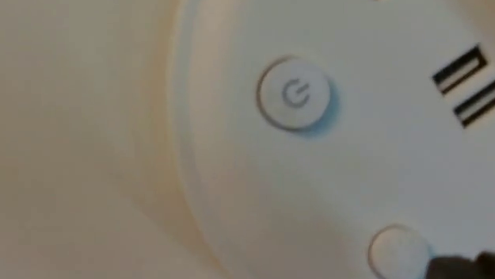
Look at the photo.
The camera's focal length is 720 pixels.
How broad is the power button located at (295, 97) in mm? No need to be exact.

Looks like 15 millimetres.

